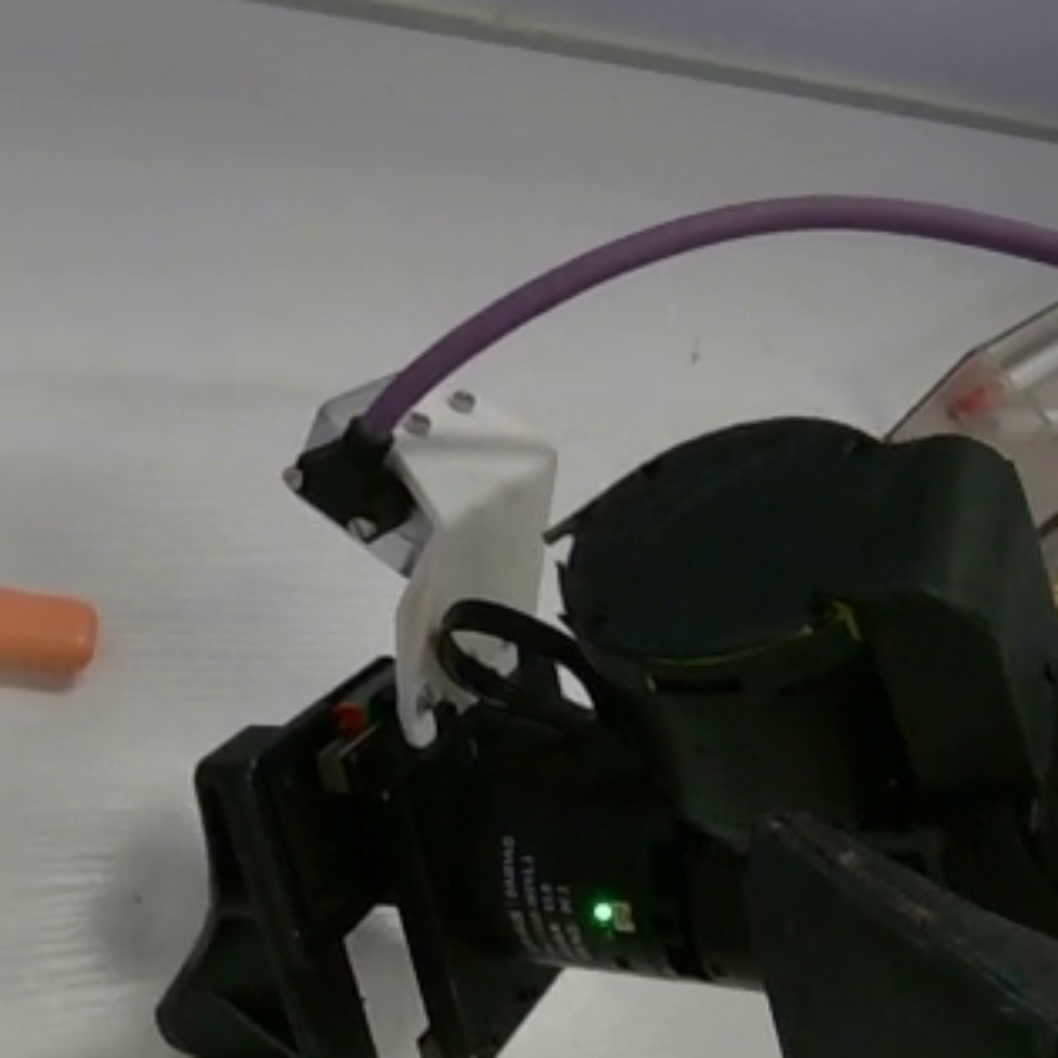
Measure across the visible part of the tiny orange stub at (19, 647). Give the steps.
True size ≈ 2.9 cm
Edges: (14, 683), (27, 593)
Size in pixels = sqrt((27 - 14)^2 + (683 - 593)^2) = 91 px
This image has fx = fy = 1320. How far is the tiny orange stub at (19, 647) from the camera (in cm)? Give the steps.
Depth = focal length * true size / size in pixels = 1320 * 2.9 / 91 = 42.1 cm
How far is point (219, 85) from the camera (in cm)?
55.9
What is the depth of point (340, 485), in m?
0.281
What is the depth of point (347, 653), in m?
0.454
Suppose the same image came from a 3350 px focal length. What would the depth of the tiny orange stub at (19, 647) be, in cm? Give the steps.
Depth = focal length * true size / size in pixels = 3350 * 2.9 / 91 = 106.8 cm
